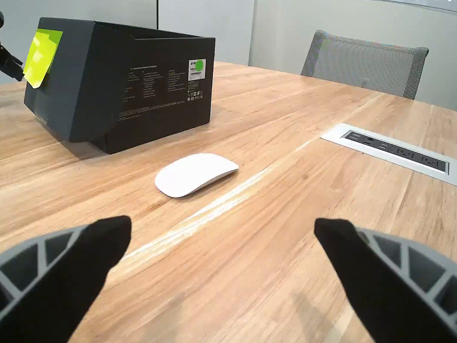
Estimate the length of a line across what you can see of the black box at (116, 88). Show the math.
Physical size ≈ 27.1 cm
Endpoints: (44, 78), (210, 102)
Size in the image = √((210 - 44)² + (102 - 78)²) = 168 px
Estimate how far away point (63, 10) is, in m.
1.866
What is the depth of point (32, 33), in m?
1.776
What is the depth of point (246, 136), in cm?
49.0
